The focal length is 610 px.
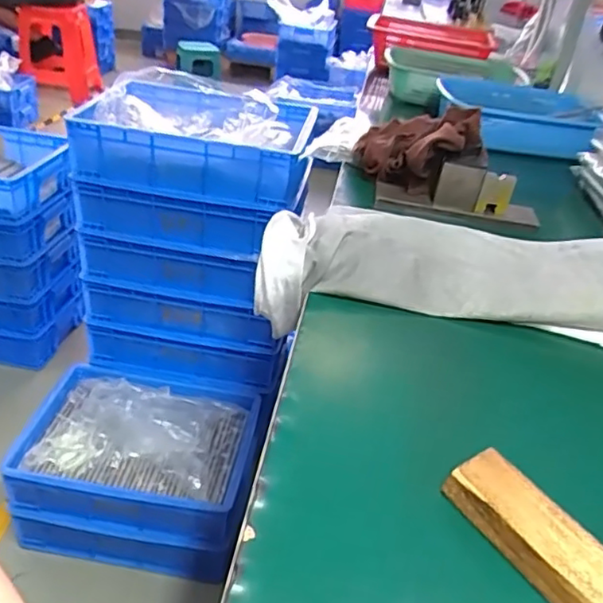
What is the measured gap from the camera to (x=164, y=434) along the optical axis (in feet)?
3.549

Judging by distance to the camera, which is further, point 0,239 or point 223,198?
point 0,239

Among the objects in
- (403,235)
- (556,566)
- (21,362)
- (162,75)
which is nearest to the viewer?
(556,566)

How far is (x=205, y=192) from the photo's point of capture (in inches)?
39.91

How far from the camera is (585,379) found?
0.561 meters

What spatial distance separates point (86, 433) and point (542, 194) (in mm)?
890

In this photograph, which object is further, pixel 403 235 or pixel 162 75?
pixel 162 75

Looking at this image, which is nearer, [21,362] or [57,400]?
[57,400]

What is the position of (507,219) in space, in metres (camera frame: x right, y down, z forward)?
(0.256, -0.101, 0.756)

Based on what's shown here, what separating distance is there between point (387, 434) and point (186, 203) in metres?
0.591

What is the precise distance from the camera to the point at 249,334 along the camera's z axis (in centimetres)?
116.3

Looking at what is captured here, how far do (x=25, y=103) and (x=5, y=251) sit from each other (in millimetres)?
1589

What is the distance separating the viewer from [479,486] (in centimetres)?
37.2

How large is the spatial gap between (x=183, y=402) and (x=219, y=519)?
268 millimetres

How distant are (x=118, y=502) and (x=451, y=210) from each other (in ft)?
2.305

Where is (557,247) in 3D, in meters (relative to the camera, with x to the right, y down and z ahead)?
(0.281, -0.059, 0.671)

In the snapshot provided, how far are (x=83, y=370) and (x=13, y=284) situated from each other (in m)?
0.284

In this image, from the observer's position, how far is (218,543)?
102.4cm

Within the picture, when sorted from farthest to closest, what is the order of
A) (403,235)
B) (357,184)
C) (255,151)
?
(255,151) > (357,184) > (403,235)

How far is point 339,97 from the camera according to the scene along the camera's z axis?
2.740m

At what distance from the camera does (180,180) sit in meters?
1.006

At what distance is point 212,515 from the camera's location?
3.246 ft

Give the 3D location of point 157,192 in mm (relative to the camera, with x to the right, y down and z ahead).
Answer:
(-241, -181, 1020)
